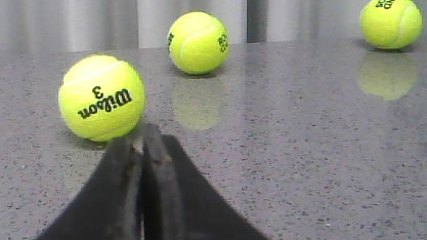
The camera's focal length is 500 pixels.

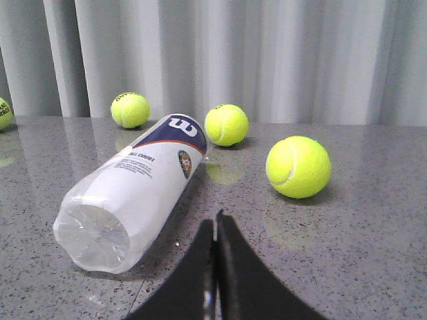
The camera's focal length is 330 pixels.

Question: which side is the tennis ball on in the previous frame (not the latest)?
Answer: left

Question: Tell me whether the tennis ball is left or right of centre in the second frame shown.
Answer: right

